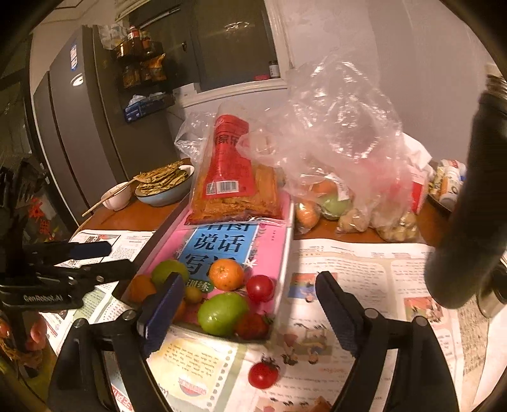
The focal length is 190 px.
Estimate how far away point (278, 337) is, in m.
0.184
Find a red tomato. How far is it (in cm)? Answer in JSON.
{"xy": [259, 286], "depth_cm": 20.4}
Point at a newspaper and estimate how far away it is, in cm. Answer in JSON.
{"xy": [99, 306], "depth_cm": 23.2}
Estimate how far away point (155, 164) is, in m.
1.133
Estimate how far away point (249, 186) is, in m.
0.325
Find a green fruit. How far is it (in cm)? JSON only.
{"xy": [219, 313], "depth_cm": 16.9}
